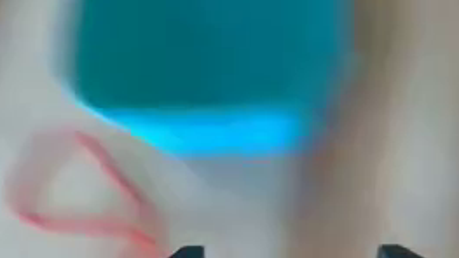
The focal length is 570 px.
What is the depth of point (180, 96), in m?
0.252
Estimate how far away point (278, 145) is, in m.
0.232
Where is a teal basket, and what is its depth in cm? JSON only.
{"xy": [210, 60], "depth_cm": 25.6}
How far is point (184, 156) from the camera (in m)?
0.248
